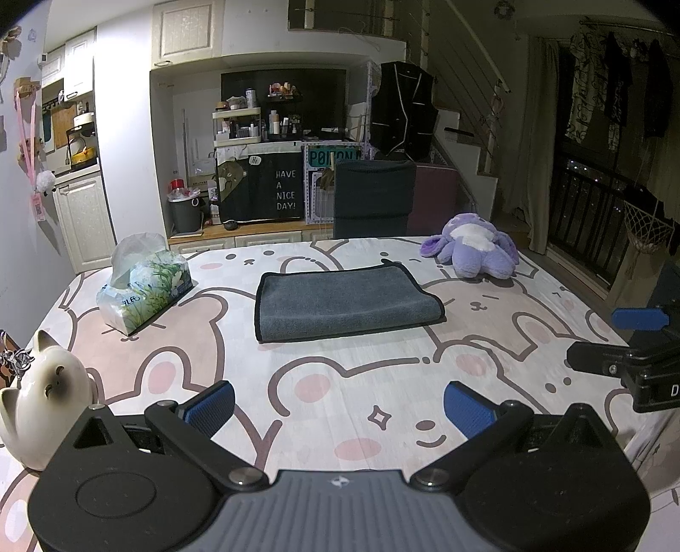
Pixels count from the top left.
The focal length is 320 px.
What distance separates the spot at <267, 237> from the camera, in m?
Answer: It's roughly 2.165 meters from the lens.
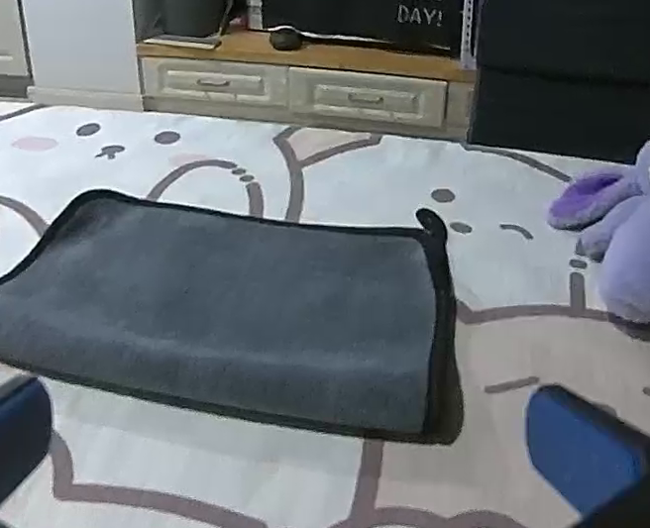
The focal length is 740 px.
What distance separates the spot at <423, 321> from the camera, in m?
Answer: It's roughly 0.455 meters from the lens.
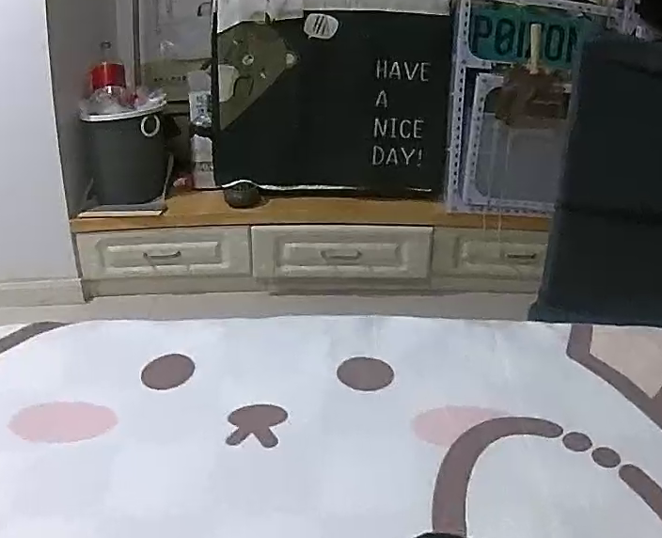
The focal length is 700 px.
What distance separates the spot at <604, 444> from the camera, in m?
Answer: It's roughly 0.256 meters from the lens.
